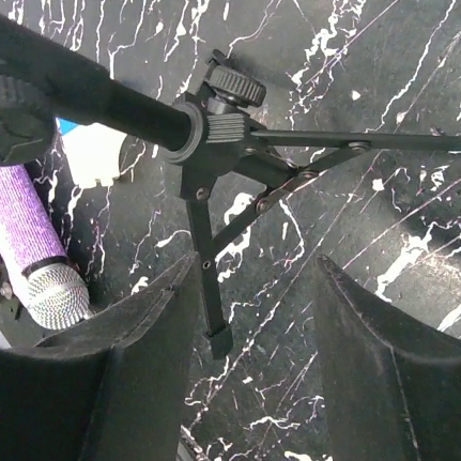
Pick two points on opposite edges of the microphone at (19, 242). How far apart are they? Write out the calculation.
Real size ~ 5.3 cm
Edges: (0, 253), (52, 226)
Size in pixels = sqrt((52 - 0)**2 + (253 - 226)**2) = 59 px
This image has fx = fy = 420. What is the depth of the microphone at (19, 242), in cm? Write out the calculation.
Depth = focal length * real size / size in pixels = 420 * 5.3 / 59 = 37.7 cm
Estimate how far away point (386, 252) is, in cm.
22.4
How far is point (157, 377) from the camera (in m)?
0.087
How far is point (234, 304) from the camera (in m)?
0.290
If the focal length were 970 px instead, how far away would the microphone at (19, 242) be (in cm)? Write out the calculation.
Depth = focal length * real size / size in pixels = 970 * 5.3 / 59 = 87.1 cm
